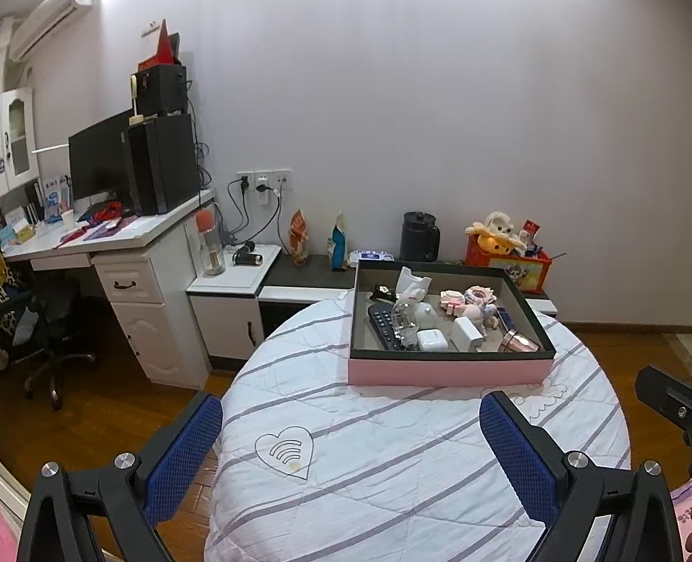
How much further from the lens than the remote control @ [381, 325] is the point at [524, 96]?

The gap is 51.7 cm.

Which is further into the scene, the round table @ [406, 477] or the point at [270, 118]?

The point at [270, 118] is more distant.

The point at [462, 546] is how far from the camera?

Approximately 19.2 cm.

